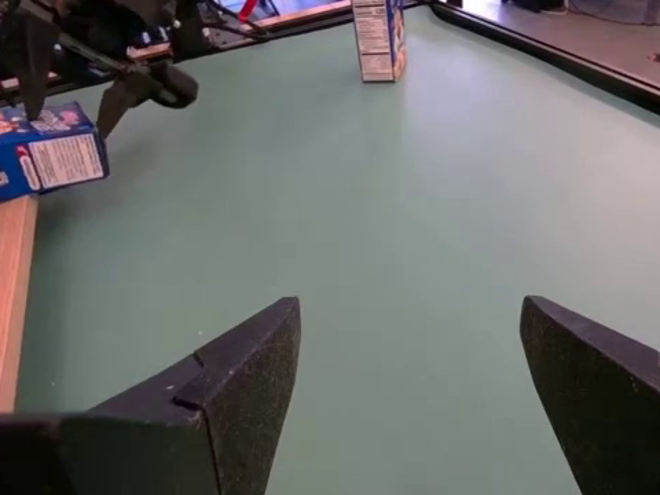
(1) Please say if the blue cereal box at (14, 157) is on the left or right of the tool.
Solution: left
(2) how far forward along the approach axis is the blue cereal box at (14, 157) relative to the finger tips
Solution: roughly 23.3 cm
